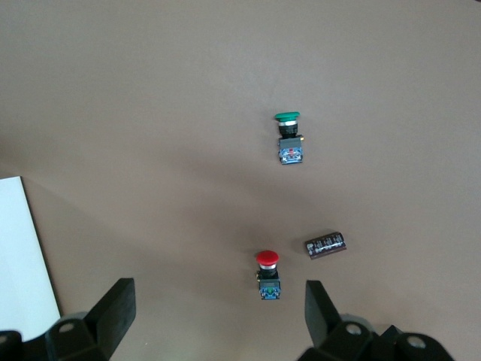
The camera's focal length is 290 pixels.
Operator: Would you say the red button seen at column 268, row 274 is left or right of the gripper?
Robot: right
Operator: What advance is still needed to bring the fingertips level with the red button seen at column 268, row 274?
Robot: around 31.3cm
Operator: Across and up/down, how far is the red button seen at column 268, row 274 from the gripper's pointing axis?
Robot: 5.8cm right, 13.5cm down
